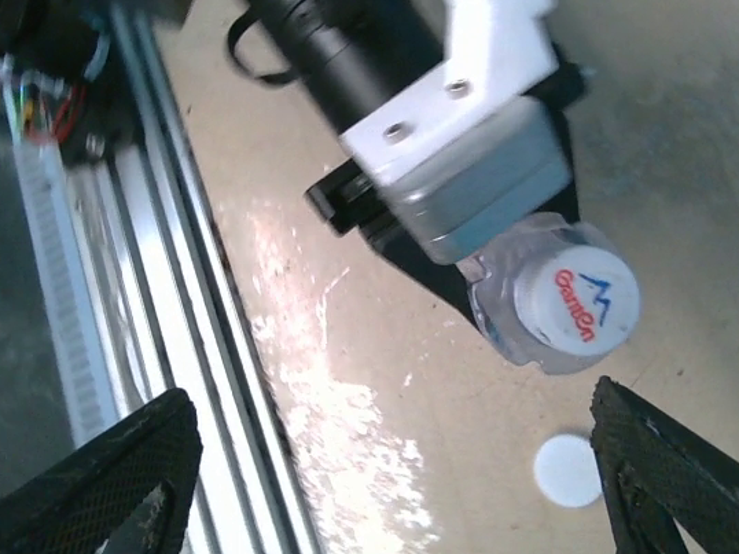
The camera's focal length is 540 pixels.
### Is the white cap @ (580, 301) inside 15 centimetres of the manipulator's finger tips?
Yes.

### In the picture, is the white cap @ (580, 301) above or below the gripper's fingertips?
Above.

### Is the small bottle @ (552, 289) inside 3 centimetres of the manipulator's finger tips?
No.

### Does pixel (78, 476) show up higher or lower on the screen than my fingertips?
Lower.

